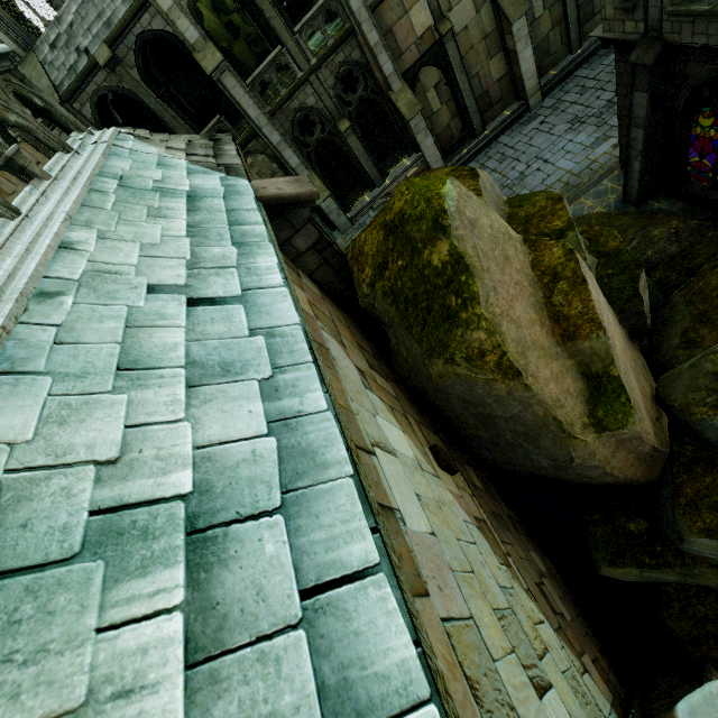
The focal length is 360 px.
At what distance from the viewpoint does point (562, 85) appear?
19.3 meters

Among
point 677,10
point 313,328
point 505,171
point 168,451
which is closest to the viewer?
point 168,451

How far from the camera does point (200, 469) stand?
1.73m

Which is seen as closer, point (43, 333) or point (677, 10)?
point (43, 333)

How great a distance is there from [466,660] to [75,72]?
21.3m

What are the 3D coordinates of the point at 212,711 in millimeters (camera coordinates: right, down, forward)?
(-464, 1118, 1138)

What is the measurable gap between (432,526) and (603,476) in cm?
340

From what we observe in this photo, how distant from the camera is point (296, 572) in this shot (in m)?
1.48

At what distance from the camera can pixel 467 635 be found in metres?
2.56

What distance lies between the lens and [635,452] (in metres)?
5.11

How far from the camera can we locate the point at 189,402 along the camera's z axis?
2.02 metres

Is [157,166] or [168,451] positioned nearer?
[168,451]

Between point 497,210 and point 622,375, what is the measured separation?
10.7ft

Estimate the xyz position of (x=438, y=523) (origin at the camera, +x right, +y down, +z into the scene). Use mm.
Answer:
(784, 1628, 3557)

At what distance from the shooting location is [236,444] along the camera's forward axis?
6.11 ft

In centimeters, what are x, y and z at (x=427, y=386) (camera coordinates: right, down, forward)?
(102, 41, 532)

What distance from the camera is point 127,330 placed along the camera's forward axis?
2312 mm

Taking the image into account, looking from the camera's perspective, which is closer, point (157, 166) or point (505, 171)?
point (157, 166)

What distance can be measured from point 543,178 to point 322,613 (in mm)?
20478

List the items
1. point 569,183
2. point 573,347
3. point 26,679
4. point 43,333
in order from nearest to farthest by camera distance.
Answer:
point 26,679, point 43,333, point 573,347, point 569,183

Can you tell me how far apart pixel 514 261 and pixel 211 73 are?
16339mm

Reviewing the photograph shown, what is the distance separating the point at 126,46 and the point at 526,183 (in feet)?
59.4

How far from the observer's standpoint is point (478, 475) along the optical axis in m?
7.28
